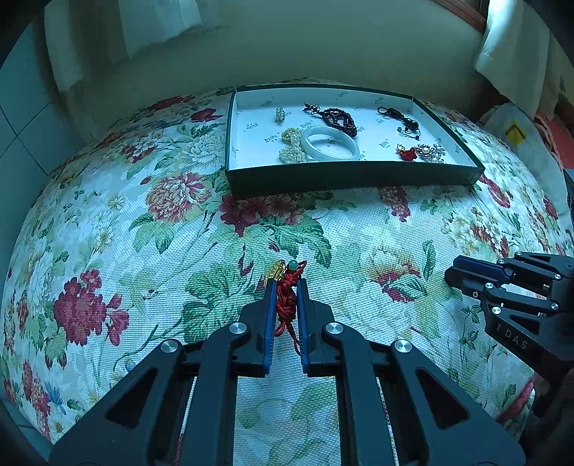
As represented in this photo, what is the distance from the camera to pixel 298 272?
126mm

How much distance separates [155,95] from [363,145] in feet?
1.74

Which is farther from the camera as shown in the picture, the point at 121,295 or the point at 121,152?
the point at 121,152

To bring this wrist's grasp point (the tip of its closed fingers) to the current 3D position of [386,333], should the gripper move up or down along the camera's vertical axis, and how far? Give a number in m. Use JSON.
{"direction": "down", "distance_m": 0.038}

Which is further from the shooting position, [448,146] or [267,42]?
[267,42]

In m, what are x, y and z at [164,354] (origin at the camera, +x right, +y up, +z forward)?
(-0.041, -0.041, 0.057)

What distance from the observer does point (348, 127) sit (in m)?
0.26

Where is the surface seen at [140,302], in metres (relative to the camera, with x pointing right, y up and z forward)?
(-0.115, -0.056, 0.140)

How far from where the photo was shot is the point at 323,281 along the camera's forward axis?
15.7cm

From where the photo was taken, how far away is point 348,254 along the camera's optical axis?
0.17m

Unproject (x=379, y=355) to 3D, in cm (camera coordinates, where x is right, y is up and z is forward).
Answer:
(3.3, -4.4, 6.4)

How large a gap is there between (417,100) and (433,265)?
0.33m

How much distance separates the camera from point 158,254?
164 mm

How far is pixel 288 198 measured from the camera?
20.1 centimetres

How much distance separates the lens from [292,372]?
12.0cm

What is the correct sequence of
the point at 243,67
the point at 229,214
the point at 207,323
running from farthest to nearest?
the point at 243,67, the point at 229,214, the point at 207,323

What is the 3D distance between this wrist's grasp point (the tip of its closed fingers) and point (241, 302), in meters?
0.04

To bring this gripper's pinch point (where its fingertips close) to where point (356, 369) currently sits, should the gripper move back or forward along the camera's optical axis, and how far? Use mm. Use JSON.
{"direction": "back", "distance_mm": 76}

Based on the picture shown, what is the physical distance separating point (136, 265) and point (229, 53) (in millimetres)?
516

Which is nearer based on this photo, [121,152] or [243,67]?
[121,152]

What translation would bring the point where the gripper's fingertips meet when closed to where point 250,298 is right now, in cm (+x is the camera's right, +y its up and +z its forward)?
(-2.5, -1.3, 1.8)

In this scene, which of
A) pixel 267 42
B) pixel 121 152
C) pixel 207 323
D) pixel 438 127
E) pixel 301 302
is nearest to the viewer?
pixel 301 302

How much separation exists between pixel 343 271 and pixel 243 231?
0.09 m

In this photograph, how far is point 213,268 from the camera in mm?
160

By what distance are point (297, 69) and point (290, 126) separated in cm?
33.6

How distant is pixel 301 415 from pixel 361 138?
304mm

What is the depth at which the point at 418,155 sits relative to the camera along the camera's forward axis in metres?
0.25
